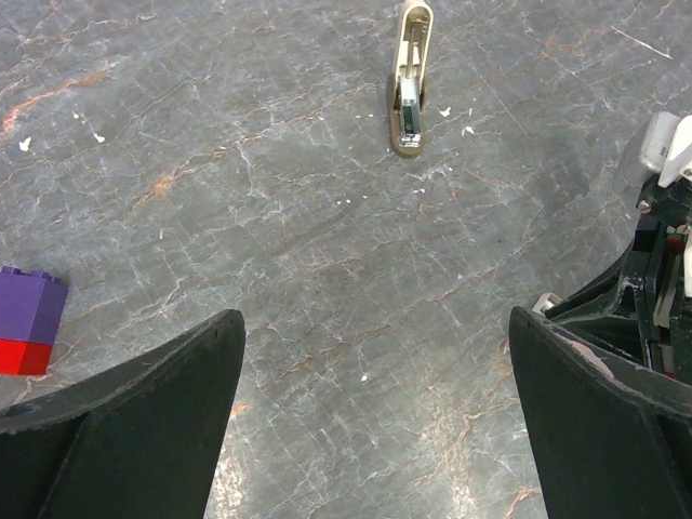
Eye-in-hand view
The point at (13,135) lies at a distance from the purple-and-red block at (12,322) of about 6 in.
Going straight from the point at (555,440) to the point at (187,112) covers 13 in.
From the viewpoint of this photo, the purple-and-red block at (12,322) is 11 in away.
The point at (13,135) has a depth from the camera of 13 in.
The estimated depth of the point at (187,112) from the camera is 14 in.
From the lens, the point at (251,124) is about 14 in away.
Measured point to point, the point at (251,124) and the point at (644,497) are 14 in apart.
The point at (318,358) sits 13 in from the camera.
